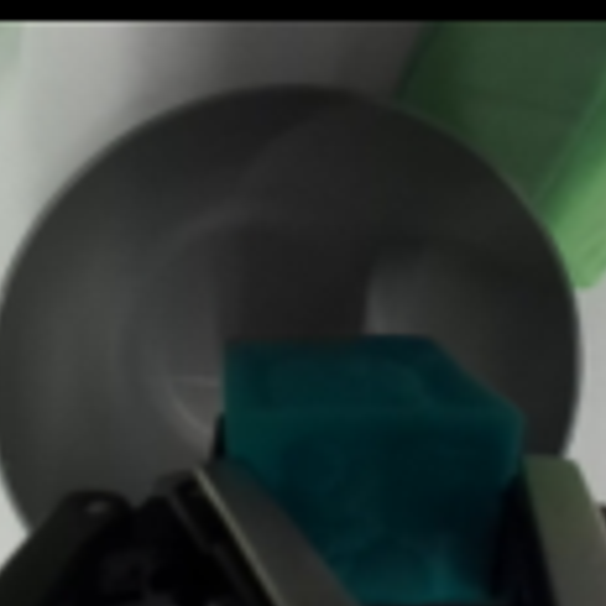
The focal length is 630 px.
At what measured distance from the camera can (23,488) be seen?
17.9 cm

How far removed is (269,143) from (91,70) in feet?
0.240

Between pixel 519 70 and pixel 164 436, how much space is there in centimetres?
17.3

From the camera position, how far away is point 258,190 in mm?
223

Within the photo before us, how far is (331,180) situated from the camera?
22.1cm

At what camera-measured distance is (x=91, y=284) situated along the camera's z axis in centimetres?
20.6

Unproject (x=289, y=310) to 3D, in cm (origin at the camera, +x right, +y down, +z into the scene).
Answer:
(-0.5, 0.3, 24.0)

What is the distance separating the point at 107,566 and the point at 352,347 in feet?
0.248

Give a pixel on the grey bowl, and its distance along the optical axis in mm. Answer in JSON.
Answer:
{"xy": [143, 326], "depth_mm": 228}

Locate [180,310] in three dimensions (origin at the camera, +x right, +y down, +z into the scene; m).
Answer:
(-0.046, 0.003, 0.232)

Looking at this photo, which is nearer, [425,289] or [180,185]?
[180,185]

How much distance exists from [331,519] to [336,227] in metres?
0.138

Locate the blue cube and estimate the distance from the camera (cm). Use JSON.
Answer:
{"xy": [363, 457], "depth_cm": 11.3}

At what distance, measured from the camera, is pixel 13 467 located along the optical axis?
176 mm

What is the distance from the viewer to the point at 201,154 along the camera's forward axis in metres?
0.200

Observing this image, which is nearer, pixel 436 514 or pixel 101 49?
pixel 436 514

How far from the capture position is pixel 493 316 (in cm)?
22.2

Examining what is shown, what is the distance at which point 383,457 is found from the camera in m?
0.113

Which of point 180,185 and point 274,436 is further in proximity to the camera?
point 180,185
